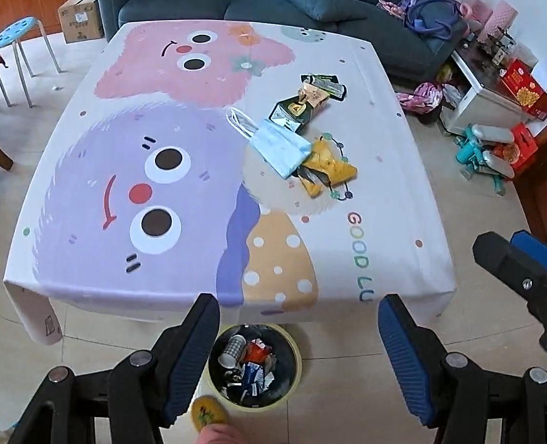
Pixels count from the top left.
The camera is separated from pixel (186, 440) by 72.6 centimetres.
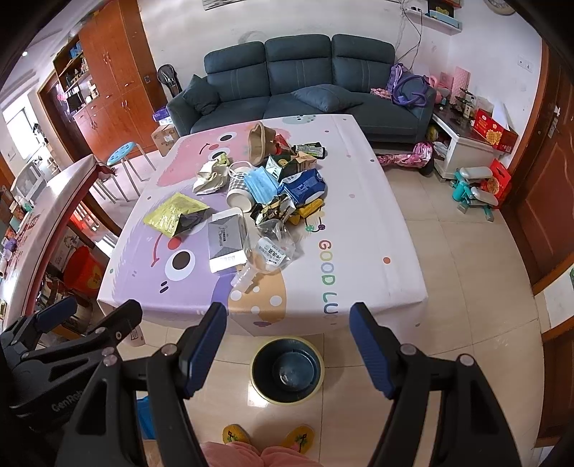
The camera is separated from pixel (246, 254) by 35.2 centimetres.
